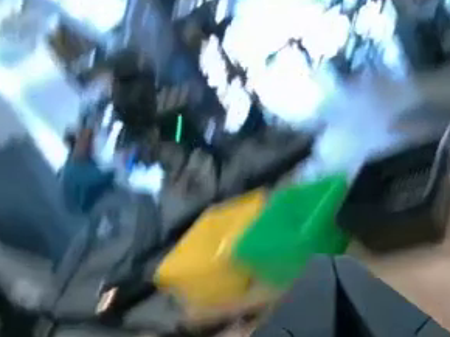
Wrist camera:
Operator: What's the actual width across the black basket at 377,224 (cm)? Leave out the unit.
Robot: 11.4
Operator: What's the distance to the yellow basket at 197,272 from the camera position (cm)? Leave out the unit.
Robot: 64.3
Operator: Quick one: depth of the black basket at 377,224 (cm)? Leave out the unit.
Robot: 52.7
